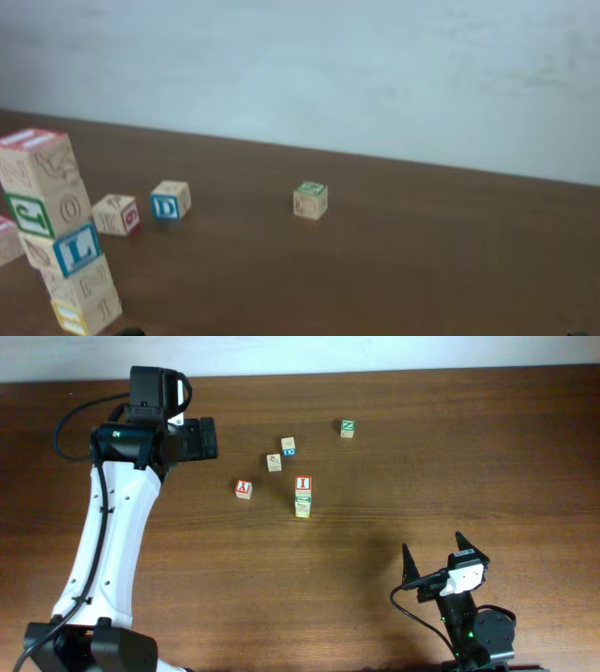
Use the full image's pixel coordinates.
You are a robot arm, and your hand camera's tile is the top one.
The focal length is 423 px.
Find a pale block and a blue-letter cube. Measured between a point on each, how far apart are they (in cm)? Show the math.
Pale block: pixel (116, 214), depth ≈ 41.1 cm
Blue-letter cube: pixel (170, 198), depth ≈ 44.5 cm
Difference in the image plane ≈ 4.2 cm
Depth difference = 44.5 - 41.1 = 3.4 cm
Straight-line distance = √(difference in the image plane² + depth difference²) = √(4.2² + 3.4²) = 5.4 cm
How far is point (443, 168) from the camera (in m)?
0.618
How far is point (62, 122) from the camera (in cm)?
69.2
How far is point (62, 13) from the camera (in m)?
0.630
